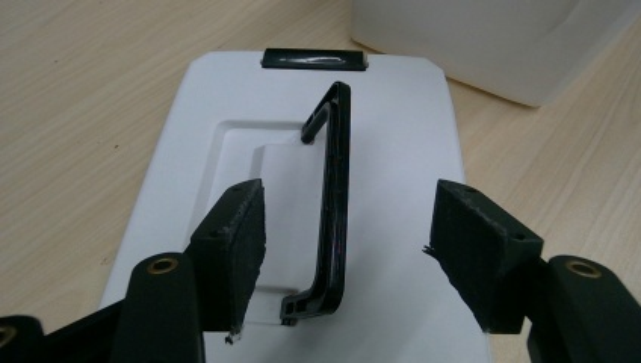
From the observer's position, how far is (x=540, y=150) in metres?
0.213

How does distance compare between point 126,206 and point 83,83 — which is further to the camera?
point 83,83

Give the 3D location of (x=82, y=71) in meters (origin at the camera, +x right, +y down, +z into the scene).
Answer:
(-0.191, -0.088, 0.261)

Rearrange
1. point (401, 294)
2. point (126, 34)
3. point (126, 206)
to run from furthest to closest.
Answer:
point (126, 34) → point (126, 206) → point (401, 294)

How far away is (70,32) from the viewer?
0.931ft

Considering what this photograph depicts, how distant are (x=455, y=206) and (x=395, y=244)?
0.078 meters

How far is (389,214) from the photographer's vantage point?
0.171 metres

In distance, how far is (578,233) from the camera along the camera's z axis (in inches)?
7.38

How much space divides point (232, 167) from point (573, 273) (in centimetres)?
16.4

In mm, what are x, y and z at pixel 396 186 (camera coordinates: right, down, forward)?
(41, 3, 177)

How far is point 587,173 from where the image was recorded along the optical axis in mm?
205

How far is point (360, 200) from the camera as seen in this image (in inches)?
6.87

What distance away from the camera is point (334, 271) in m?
0.113

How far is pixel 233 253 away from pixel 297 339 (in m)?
0.091

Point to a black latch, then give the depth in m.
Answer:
(315, 59), 0.216 m

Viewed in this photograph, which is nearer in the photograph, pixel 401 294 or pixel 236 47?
pixel 401 294

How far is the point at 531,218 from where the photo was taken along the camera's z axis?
0.192 m

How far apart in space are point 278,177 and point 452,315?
0.357ft
